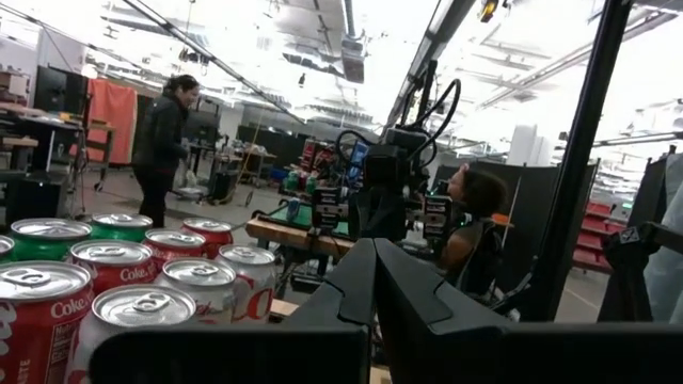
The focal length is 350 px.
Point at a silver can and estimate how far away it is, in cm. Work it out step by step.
Pixel: (203, 277)
Edge pixels: (155, 282), (234, 296)
Apparent size = √((234 - 155)² + (296 - 282)²) = 80 px
Real size ≈ 5.6 cm
Depth = focal length × real size / apparent size = 350 × 5.6 / 80 = 24.5 cm
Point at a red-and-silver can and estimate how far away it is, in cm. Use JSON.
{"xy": [141, 304], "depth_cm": 19.9}
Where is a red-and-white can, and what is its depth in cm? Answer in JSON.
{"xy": [46, 287], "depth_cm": 19.6}
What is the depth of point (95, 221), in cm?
32.5
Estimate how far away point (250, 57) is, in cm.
516.3
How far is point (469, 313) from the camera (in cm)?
6.1
